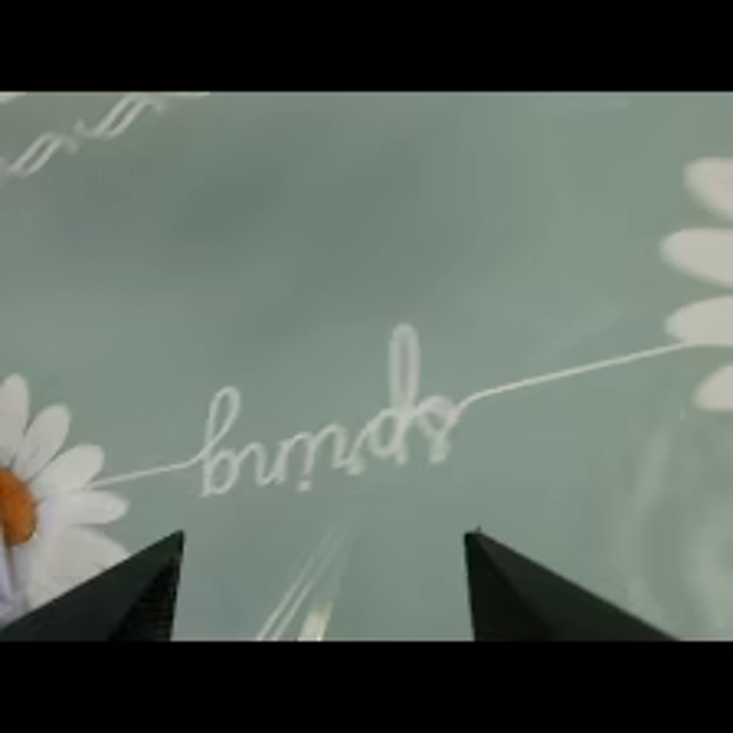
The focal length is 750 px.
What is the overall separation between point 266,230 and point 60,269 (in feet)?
0.272

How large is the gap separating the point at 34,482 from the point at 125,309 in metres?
0.088

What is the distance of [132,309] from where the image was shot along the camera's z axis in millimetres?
275

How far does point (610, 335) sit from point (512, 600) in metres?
0.103

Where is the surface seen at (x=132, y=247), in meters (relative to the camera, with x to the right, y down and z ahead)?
(-0.066, -0.057, 0.268)

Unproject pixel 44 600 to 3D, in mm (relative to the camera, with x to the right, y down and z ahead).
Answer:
(-119, 84, 325)

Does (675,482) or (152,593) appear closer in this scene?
(152,593)

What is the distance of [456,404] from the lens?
24.8 cm

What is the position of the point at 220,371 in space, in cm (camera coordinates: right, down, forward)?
(-3.5, -1.3, 27.1)

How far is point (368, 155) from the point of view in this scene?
23.7cm

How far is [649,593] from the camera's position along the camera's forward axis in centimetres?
24.7

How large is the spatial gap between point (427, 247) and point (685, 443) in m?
0.100

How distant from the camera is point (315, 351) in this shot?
0.847 ft

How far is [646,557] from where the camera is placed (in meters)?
0.244

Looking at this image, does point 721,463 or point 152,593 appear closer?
point 152,593

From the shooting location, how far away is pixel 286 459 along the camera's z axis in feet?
0.893

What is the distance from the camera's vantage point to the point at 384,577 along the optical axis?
0.901 ft

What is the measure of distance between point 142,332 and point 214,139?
7.3 cm

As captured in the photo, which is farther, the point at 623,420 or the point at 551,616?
the point at 623,420

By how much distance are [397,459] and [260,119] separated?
122 mm

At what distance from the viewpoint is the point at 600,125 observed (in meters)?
0.217
